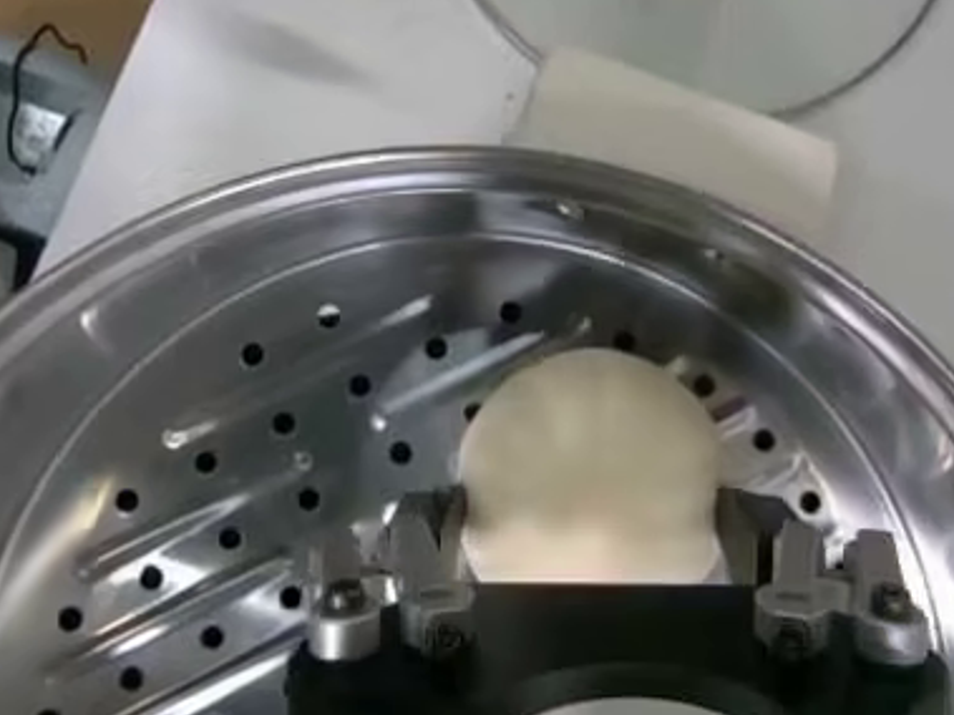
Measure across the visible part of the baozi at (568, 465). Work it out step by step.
Real size ≈ 7.3 cm
Endpoints: (459, 465), (721, 465)
Size in pixels = 721 - 459 = 262 px
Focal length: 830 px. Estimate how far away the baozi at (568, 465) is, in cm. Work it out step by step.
Distance from the camera = focal length * real size / size in pixels = 830 * 7.3 / 262 = 23.1 cm
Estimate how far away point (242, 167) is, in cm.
40.0
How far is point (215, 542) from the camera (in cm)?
23.5
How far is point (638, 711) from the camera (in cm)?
12.7
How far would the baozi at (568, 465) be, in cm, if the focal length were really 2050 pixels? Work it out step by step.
Distance from the camera = focal length * real size / size in pixels = 2050 * 7.3 / 262 = 57.1 cm
